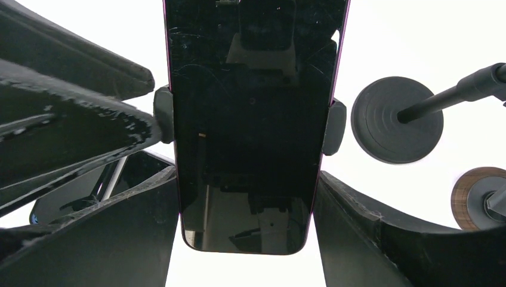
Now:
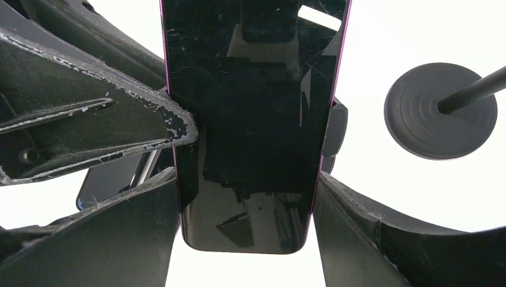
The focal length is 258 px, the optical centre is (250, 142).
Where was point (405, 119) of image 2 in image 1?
[370, 128]
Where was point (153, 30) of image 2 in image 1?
[119, 28]
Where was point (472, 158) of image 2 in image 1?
[424, 162]
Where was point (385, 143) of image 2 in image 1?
[352, 149]
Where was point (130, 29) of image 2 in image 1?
[93, 26]
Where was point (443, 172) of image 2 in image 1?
[400, 175]
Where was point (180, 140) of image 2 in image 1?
moved
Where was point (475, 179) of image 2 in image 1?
[425, 180]
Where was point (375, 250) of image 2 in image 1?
on the gripper
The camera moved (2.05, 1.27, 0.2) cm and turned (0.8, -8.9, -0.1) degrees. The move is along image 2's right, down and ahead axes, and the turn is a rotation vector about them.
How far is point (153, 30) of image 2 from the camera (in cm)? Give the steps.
In image 1: (119, 28)
Lens distortion: small
Corrected for the turn = (119, 28) rotated by (-0.8, 8.9, 0.1) degrees = (167, 39)
Shift in x = 167 − 153 = 14 px
Pixels from centre = 167 − 250 = -83 px
Depth = (focal length × move right − pixels from centre × move ahead) ÷ shift = (258 × 2.05 − (-83) × 0.2) ÷ 14 = (528.9 − (-16.6)) ÷ 14 = 545.5 ÷ 14 = 39.0 cm
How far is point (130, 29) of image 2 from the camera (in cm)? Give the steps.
In image 1: (93, 26)
Lens distortion: small
Corrected for the turn = (93, 26) rotated by (-0.8, 8.9, 0.1) degrees = (144, 39)
Shift in x = 144 − 130 = 14 px
Pixels from centre = 144 − 250 = -106 px
Depth = (focal length × move right − pixels from centre × move ahead) ÷ shift = (258 × 2.05 − (-106) × 0.2) ÷ 14 = (528.9 − (-21.2)) ÷ 14 = 550.1 ÷ 14 = 39.3 cm
